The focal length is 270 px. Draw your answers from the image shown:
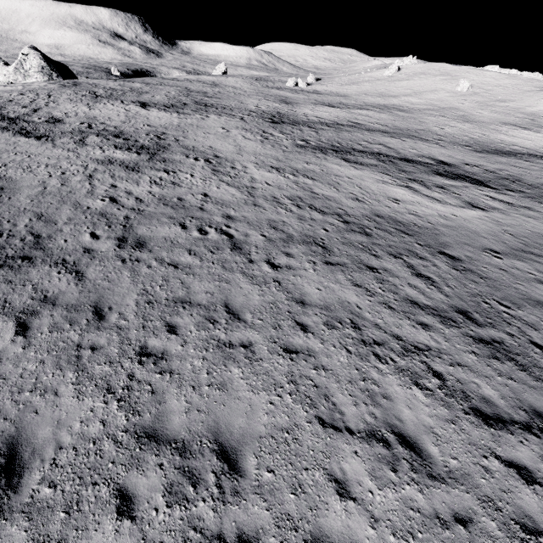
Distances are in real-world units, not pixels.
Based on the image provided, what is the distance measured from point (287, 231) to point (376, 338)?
6950 millimetres

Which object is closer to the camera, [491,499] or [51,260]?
[491,499]

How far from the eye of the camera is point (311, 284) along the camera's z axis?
10.4 metres

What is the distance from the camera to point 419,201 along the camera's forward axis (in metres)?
18.4

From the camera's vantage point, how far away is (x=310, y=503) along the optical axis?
5219 millimetres

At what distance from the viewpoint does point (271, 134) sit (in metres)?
31.2

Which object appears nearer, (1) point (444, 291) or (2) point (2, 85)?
(1) point (444, 291)

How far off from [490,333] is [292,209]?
34.7 ft

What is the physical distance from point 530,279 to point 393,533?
12.4m

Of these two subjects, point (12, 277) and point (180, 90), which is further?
point (180, 90)

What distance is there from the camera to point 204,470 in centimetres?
549

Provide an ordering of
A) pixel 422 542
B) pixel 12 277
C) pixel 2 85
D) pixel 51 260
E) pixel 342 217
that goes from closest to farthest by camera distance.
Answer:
pixel 422 542
pixel 12 277
pixel 51 260
pixel 342 217
pixel 2 85

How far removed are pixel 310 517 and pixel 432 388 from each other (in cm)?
456

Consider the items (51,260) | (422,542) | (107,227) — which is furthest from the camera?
(107,227)

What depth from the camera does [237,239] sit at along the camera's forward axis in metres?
12.6

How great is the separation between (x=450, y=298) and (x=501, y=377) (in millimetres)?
3344

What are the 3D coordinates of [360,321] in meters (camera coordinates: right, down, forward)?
(2.98, 1.67, 9.12)

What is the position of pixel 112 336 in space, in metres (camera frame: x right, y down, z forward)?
(-4.59, 1.87, 7.83)

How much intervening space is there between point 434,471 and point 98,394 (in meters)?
7.79

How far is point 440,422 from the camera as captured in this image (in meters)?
6.67

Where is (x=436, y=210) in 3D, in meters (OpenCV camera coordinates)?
(10.52, -3.87, 17.31)

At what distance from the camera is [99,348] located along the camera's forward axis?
749 cm

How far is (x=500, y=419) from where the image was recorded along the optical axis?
270 inches
